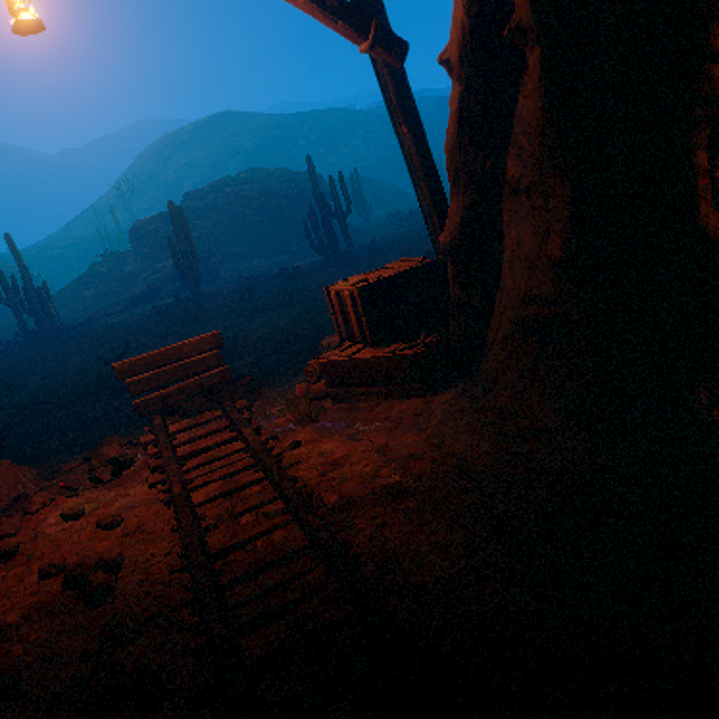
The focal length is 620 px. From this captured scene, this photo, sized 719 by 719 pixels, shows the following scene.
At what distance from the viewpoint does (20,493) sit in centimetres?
608

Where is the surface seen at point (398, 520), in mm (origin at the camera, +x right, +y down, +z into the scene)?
(248, 1006, 3764)

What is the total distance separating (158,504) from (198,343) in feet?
7.92

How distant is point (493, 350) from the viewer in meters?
5.26

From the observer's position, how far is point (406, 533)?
3618 millimetres

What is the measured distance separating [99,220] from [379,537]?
8667cm

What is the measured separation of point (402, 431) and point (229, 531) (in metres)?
1.61

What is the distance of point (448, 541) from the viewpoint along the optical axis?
11.4 feet

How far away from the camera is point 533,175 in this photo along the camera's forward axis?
4364mm

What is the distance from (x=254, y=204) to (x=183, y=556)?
106 ft

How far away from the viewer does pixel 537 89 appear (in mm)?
3509

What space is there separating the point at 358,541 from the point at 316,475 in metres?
1.08

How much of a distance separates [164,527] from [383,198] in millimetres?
48975

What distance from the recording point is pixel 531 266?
4.65 metres

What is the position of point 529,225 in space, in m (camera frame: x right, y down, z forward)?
(1.27, -0.98, 4.57)

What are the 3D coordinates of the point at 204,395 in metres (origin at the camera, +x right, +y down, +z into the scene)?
(-1.75, 0.43, 7.07)

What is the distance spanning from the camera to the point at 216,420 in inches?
263

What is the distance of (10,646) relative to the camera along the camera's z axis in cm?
348
